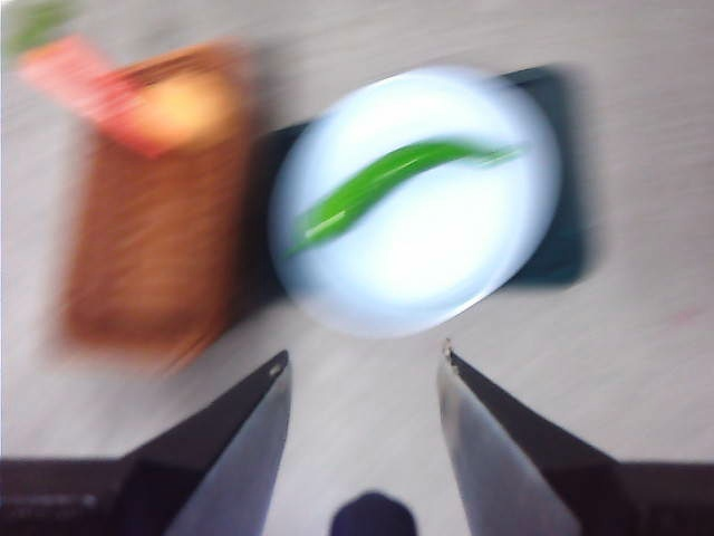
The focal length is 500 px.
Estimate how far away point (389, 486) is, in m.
0.350
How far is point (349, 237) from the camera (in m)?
0.399
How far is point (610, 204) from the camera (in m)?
0.326
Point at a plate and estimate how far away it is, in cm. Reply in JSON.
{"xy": [492, 269], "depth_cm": 34.1}
